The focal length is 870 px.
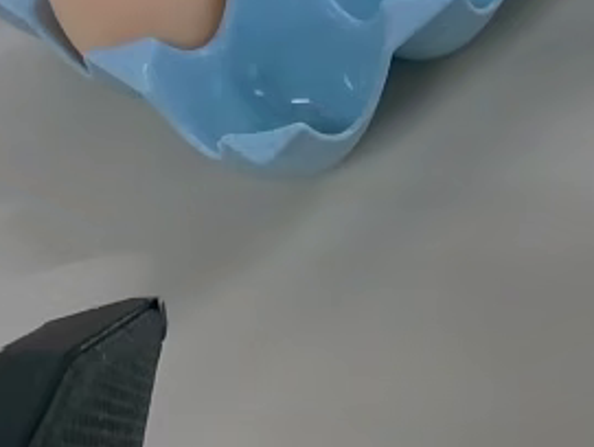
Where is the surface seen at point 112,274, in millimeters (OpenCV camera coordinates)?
(-39, 11, 188)

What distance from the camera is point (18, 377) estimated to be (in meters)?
0.074

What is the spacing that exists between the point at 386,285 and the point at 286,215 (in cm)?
3.3

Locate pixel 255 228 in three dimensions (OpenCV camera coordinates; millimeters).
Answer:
(-9, 1, 186)

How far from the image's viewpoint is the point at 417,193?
17.9cm

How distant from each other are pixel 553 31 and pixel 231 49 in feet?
0.256

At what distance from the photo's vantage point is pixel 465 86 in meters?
0.198

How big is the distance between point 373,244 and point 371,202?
13 millimetres

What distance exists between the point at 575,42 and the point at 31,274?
0.439ft

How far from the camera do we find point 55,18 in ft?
0.623

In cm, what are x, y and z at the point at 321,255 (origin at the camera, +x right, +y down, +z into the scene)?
(0.5, 0.7, 17.5)

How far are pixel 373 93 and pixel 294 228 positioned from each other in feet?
0.109

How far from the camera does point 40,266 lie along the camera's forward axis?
0.196m

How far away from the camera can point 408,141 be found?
0.191 meters

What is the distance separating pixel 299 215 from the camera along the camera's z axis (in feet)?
0.607

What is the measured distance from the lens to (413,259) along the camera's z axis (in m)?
0.166

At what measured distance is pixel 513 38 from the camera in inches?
8.10
